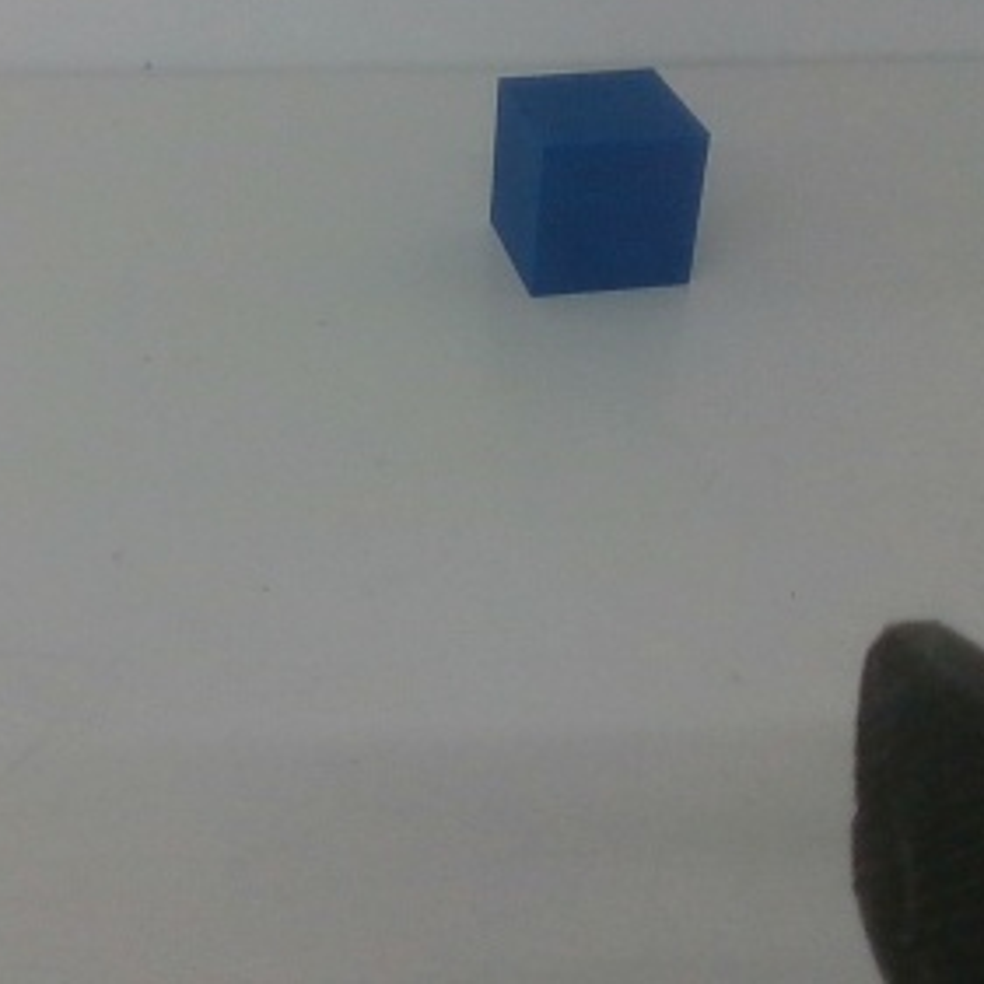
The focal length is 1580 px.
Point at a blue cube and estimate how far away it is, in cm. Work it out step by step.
Position in the image: (597, 180)
Opposite edges: (600, 71), (600, 292)
Size in the image = 292 - 71 = 221 px
True size ≈ 7.0 cm
Depth = focal length · true size / size in the image = 1580 · 7.0 / 221 = 50.0 cm
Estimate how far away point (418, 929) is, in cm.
29.0
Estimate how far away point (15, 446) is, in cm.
41.7
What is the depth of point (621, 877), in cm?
30.0
